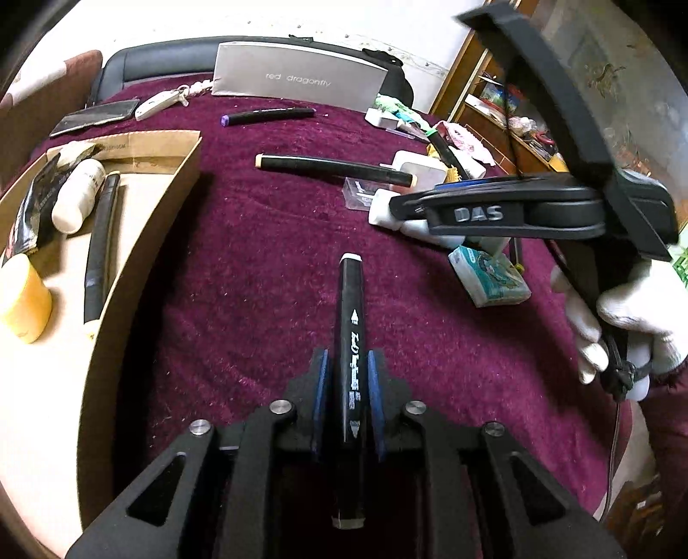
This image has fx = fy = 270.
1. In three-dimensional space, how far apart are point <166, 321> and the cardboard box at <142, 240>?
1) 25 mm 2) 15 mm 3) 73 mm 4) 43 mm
4)
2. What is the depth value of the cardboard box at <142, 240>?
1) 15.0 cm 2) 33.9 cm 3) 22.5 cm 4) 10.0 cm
4)
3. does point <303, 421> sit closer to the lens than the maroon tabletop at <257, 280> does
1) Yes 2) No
1)
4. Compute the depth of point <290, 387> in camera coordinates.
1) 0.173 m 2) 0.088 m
2)
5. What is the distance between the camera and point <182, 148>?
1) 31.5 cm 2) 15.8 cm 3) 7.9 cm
2)
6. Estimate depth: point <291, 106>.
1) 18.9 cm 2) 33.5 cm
2)
